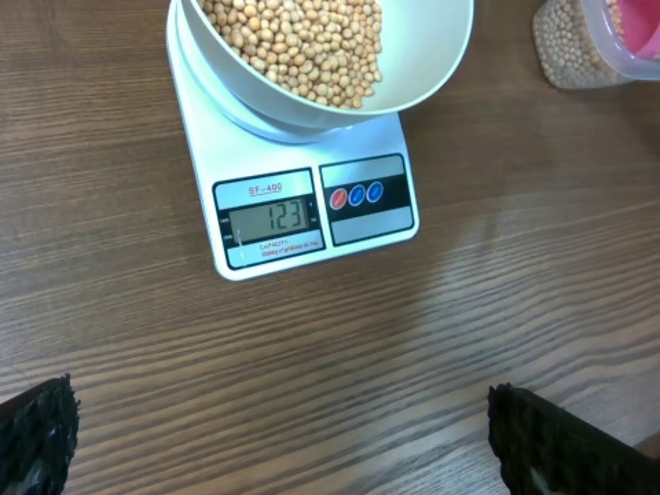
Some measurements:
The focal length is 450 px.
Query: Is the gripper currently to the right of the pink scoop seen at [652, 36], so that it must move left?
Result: no
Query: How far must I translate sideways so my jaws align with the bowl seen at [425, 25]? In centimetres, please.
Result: 8.1 centimetres right
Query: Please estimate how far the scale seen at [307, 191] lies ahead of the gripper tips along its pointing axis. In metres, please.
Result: 0.210 metres
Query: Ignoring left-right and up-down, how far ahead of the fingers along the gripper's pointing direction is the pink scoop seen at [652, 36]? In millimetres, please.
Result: 311 millimetres
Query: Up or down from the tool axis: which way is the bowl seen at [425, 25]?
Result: up
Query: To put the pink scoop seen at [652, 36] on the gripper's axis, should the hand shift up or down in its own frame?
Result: up
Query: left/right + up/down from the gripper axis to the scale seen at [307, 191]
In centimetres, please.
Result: 0.8 centimetres right, 2.4 centimetres down
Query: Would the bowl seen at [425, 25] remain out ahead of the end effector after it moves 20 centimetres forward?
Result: yes
